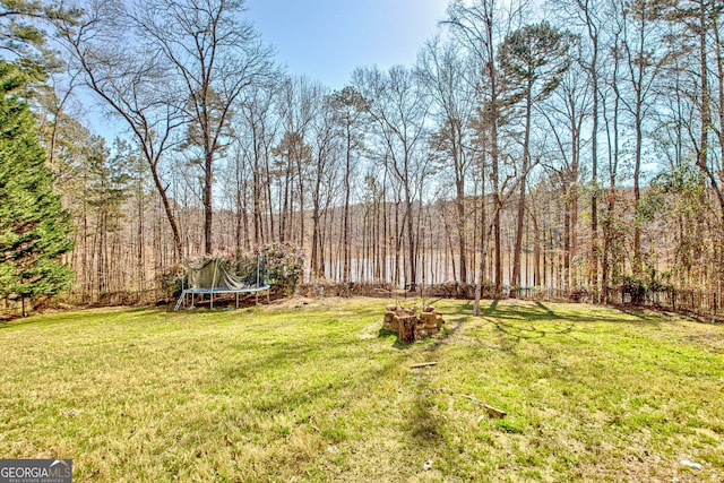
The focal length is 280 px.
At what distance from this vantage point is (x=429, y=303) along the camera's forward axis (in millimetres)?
9336

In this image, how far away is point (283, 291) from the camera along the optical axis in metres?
10.1

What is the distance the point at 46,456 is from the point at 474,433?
325 cm

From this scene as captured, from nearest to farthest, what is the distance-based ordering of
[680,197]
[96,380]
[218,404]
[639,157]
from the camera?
[218,404], [96,380], [680,197], [639,157]

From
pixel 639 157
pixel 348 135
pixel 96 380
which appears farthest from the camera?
pixel 348 135

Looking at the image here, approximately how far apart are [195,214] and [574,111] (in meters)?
23.3

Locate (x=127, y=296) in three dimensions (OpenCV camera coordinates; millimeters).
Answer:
(-7980, 1884, 9555)

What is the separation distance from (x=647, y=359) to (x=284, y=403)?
16.1ft

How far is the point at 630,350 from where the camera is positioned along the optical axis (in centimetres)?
431

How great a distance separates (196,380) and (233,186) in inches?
638

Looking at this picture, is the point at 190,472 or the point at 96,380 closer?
the point at 190,472

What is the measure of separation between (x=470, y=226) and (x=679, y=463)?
13799 mm

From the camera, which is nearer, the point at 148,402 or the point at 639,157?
the point at 148,402

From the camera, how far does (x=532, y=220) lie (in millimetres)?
16625

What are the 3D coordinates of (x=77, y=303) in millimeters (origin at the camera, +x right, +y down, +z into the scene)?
(-9593, 2098, 9477)

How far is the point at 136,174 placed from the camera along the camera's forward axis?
14.2 metres

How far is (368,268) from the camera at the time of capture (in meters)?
19.3

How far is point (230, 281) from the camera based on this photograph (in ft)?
28.3

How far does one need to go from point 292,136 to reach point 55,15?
27.7 ft

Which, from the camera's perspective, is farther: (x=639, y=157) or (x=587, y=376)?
(x=639, y=157)

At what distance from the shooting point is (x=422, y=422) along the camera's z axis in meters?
2.52

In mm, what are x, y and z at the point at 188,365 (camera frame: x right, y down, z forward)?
(-2365, 1695, 3828)

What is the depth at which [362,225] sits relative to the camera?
20094mm
